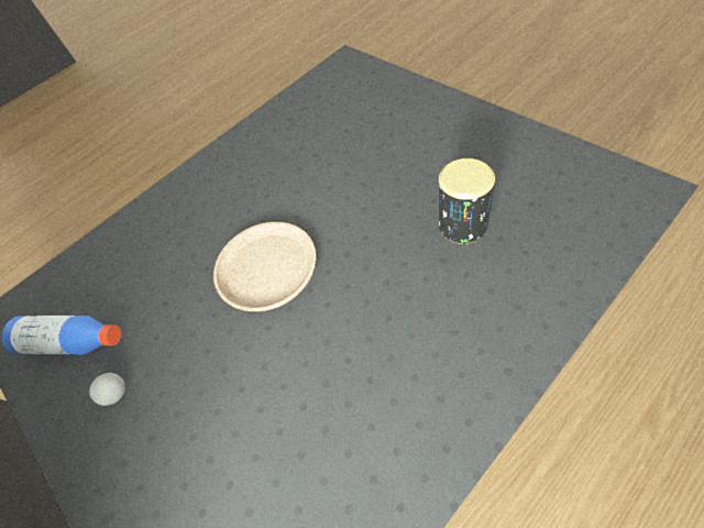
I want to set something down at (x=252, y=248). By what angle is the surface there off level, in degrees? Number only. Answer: 1
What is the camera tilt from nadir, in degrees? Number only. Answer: 35
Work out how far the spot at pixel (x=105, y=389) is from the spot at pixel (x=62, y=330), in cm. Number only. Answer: 12.1
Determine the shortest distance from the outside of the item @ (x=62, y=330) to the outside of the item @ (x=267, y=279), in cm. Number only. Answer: 15.1
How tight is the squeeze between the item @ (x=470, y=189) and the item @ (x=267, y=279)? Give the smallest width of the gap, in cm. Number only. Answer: 19.6
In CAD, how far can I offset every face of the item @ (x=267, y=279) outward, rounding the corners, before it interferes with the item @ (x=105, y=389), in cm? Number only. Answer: 17.3
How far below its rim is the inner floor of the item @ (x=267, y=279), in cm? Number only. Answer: 1.5
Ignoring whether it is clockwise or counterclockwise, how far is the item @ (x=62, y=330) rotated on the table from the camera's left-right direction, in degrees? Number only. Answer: 4
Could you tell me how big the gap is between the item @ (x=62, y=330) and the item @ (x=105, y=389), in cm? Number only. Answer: 4.4
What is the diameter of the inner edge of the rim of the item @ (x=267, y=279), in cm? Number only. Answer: 15.5
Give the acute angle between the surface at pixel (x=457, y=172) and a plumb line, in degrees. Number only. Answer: 90
